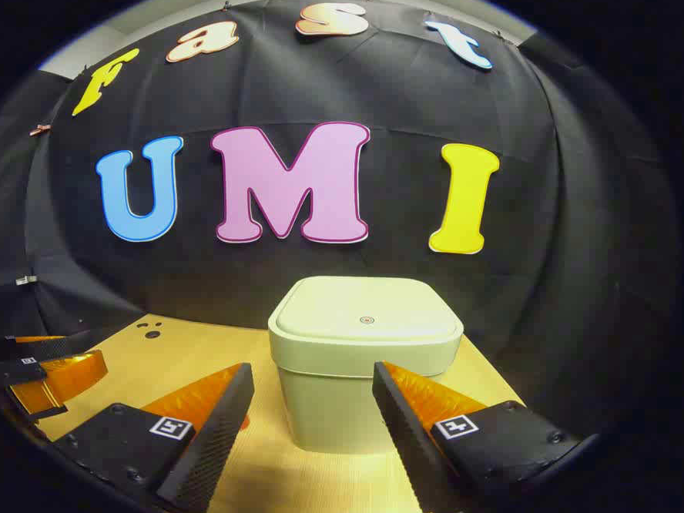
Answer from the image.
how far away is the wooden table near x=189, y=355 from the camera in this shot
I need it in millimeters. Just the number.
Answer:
520
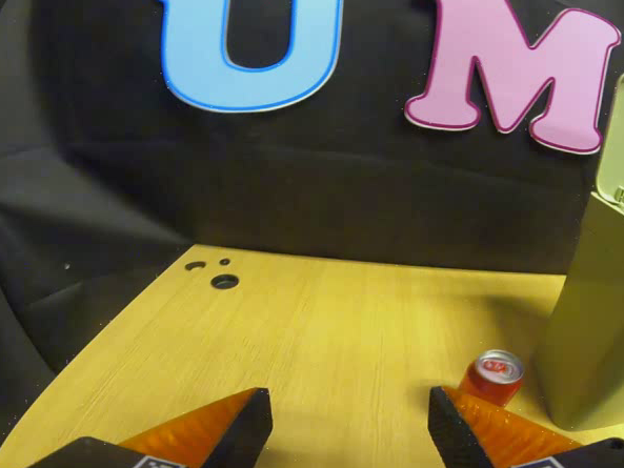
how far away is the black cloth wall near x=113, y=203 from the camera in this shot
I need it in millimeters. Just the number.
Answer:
634
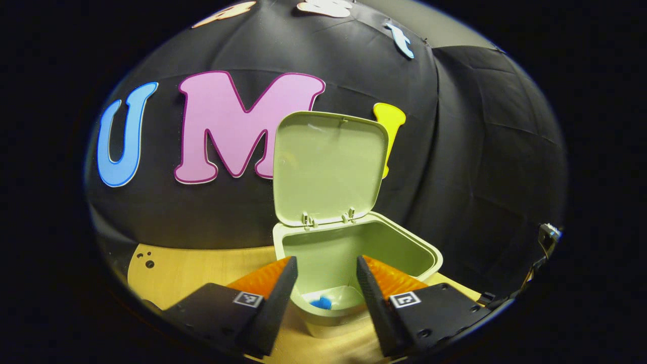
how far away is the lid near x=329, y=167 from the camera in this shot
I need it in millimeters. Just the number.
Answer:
236
